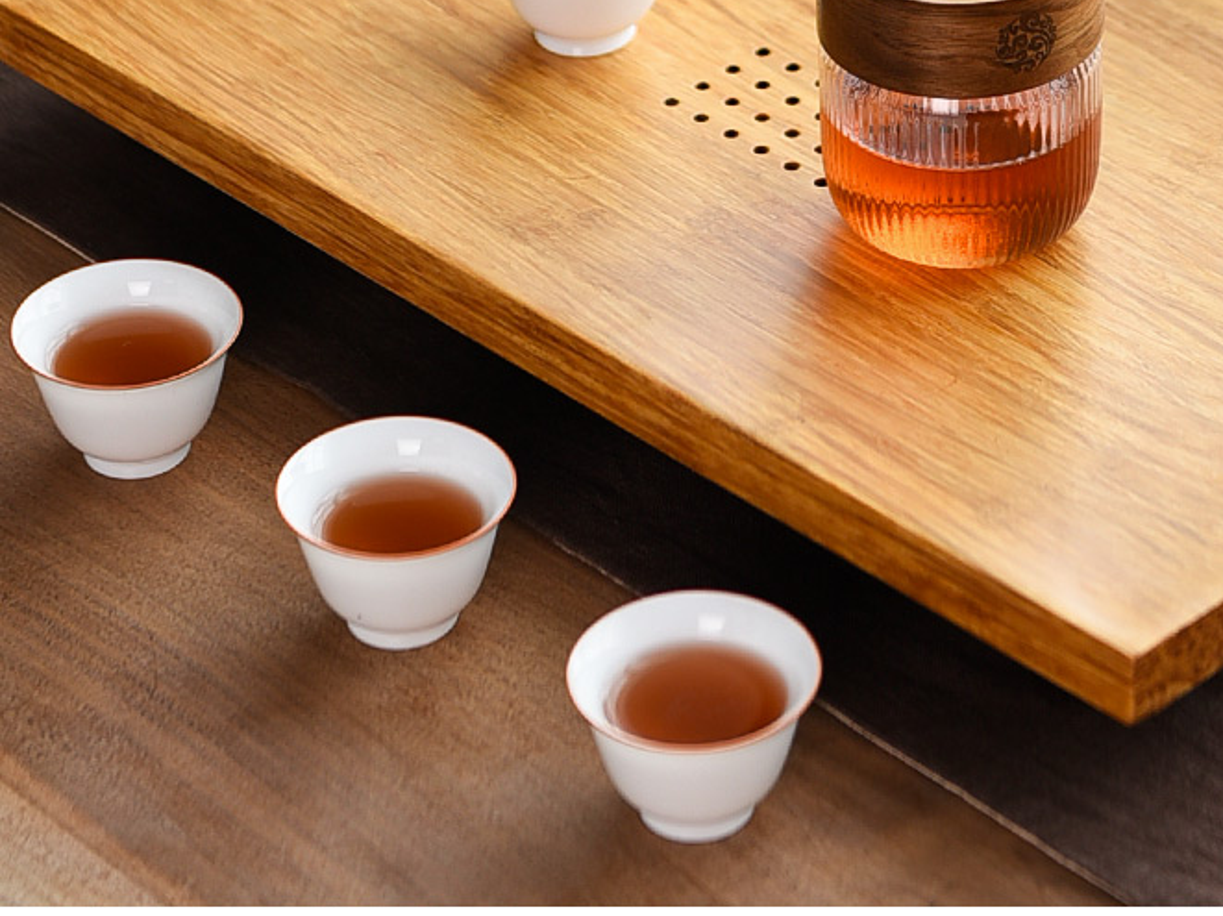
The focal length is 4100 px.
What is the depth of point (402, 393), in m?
1.14
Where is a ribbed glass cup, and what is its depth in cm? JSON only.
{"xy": [961, 45], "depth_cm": 105.6}
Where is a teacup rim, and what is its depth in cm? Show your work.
Location: (724, 741)
Opposite edges: (568, 689), (820, 665)
Span in pixels = sqrt((820 - 568)**2 + (689 - 665)**2) = 253 px
Real span ~ 6.0 cm
Distance from the camera = focal length * real span / span in pixels = 4100 * 6.0 / 253 = 97.2 cm
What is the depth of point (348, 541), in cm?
104.3
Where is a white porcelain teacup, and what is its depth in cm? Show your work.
Location: (700, 768)
Opposite edges: (692, 591), (692, 842)
Span in pixels = 842 - 591 = 251 px
Real span ~ 6.1 cm
Distance from the camera = focal length * real span / span in pixels = 4100 * 6.1 / 251 = 99.6 cm
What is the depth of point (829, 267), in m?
1.09
